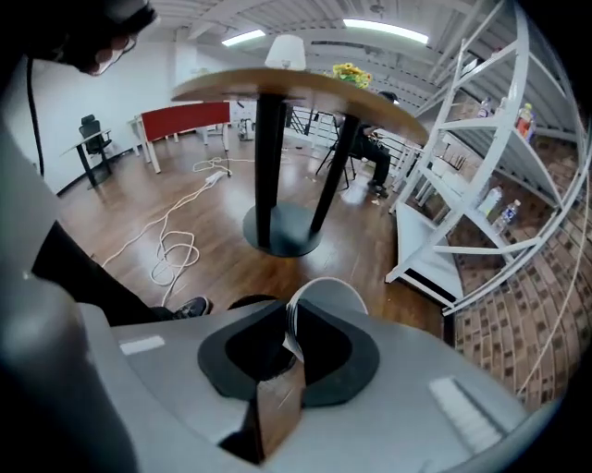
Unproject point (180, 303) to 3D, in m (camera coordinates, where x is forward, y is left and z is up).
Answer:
(0.464, 0.493, -0.308)

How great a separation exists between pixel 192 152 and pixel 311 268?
7.369 feet

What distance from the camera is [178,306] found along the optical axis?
45.3 centimetres

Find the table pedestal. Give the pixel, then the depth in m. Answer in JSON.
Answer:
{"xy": [277, 221], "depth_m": 0.930}

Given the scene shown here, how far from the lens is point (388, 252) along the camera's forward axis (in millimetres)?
919

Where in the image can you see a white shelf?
(480, 186)

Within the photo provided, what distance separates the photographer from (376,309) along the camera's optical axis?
61.3cm

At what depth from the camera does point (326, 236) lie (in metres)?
0.919

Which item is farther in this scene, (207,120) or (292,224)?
(207,120)

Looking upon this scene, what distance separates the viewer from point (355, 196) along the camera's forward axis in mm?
1429

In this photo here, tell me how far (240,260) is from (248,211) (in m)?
0.399

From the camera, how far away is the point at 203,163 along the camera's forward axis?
138.5 cm

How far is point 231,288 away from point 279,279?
22.8 centimetres

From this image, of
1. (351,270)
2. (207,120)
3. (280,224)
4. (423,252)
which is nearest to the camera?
(423,252)

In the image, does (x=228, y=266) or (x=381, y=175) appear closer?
(x=228, y=266)

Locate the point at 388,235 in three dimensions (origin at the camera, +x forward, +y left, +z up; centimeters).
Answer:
(106.8, -80.6, -2.3)

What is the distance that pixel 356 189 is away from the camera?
1.568m

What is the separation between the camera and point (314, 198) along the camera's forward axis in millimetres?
1224

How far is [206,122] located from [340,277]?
2.110m
